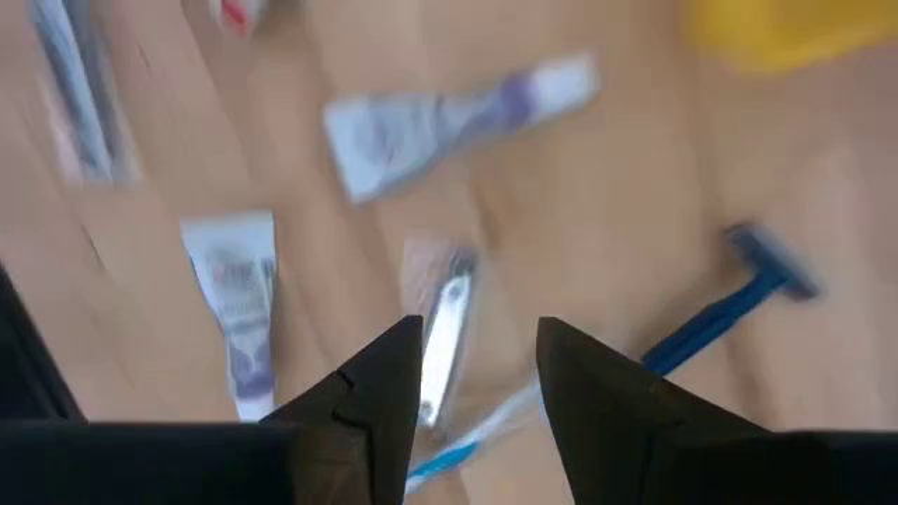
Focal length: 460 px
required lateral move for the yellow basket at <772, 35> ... right
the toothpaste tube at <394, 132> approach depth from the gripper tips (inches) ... 3.4
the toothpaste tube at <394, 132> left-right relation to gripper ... left
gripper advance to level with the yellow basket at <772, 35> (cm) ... 3.0
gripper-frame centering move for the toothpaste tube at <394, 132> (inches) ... left 1.2, up 1.5
